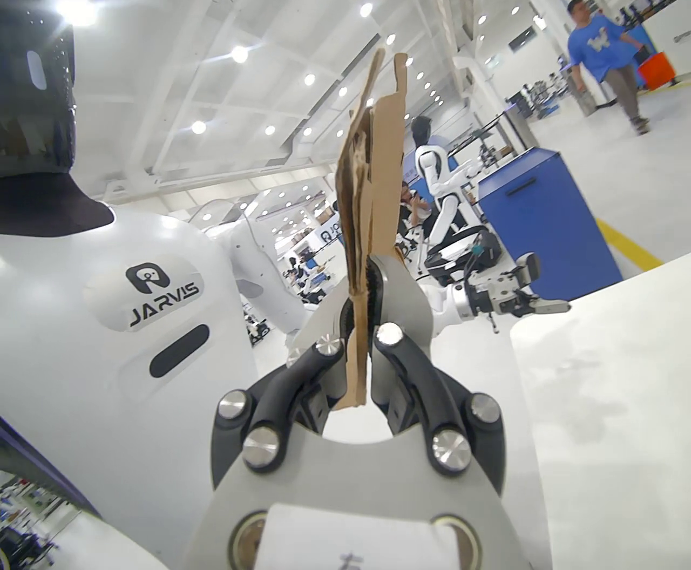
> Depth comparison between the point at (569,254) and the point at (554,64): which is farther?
the point at (554,64)
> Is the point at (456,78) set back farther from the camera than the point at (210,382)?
yes
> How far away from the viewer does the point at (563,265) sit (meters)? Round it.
1.4 m
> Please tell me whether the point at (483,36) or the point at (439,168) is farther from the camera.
the point at (483,36)
